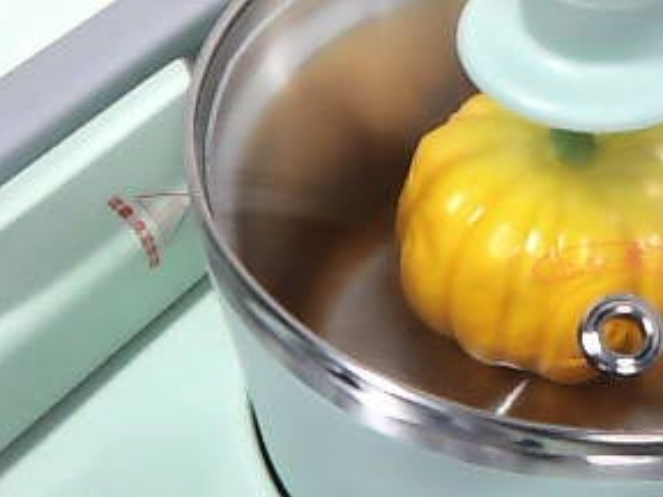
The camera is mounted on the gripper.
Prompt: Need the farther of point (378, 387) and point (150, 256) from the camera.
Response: point (150, 256)

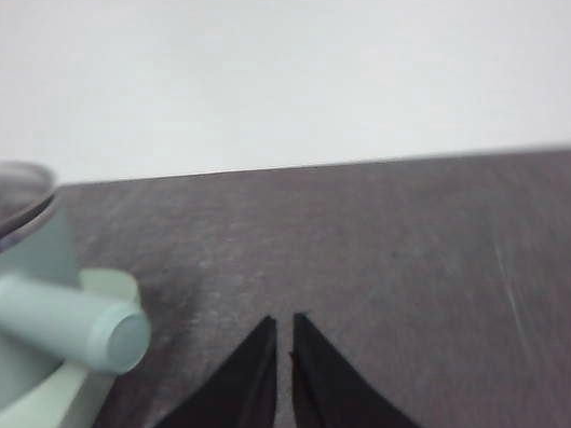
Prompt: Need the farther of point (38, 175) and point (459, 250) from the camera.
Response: point (459, 250)

